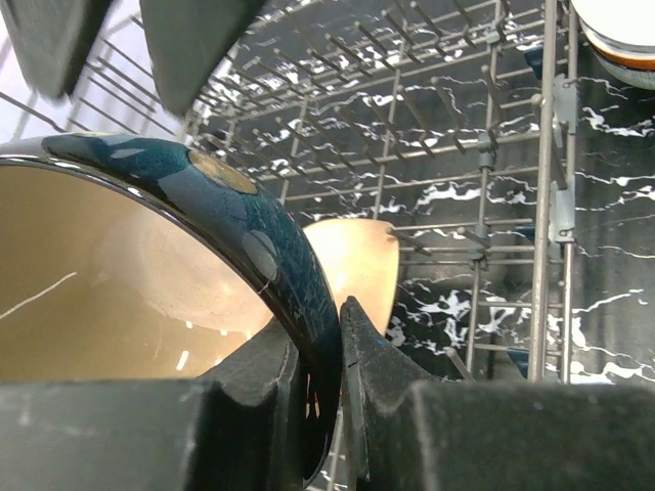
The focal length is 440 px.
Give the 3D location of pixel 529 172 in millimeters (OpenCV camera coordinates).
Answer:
(160, -58, 346)

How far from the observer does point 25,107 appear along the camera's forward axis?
1.550 feet

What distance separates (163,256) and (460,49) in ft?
1.28

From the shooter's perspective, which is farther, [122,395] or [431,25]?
[431,25]

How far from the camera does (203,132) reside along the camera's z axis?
2.038 feet

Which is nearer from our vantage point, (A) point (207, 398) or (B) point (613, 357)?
(A) point (207, 398)

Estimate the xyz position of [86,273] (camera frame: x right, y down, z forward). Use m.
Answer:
(-0.084, 0.010, 0.154)

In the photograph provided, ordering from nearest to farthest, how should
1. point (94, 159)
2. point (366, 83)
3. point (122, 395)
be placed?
point (122, 395), point (94, 159), point (366, 83)

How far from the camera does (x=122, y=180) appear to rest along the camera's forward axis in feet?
0.29

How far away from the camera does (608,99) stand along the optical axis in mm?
333

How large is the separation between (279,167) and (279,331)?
430 millimetres

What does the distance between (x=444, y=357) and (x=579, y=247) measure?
0.12 meters

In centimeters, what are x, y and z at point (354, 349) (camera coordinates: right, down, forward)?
(0.6, 2.2, 9.5)

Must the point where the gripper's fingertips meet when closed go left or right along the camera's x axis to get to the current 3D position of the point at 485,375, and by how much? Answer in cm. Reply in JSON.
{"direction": "right", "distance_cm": 11.2}

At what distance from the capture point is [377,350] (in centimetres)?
9.4

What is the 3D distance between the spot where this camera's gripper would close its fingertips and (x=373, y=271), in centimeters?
10.1

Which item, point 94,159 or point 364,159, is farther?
point 364,159

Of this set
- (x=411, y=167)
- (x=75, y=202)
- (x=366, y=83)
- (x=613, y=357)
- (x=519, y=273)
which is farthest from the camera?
(x=366, y=83)

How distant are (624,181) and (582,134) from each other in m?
0.05

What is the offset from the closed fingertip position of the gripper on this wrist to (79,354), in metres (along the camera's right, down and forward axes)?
(-0.086, 0.019, 0.004)

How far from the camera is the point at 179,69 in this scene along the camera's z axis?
0.705 feet

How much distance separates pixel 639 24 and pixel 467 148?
15.3 centimetres

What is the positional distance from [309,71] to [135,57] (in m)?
0.23

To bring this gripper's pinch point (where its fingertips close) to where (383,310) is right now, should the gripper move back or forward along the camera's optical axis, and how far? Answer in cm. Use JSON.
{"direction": "forward", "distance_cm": 9.1}

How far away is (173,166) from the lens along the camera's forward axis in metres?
0.10

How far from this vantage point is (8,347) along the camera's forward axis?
5.57 inches

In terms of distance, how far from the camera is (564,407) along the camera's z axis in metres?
0.03
